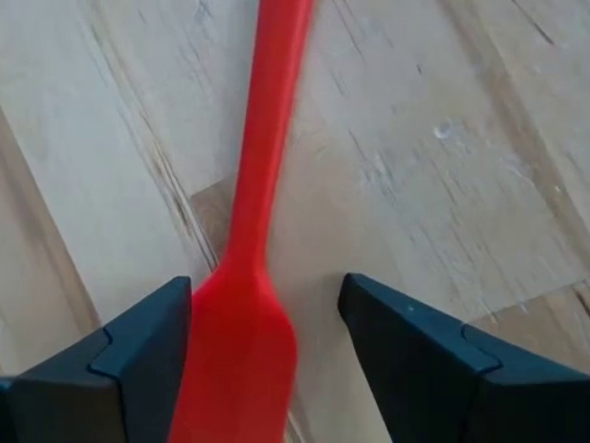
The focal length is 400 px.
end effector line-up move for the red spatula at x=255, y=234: Left by 7 mm, up by 18 mm
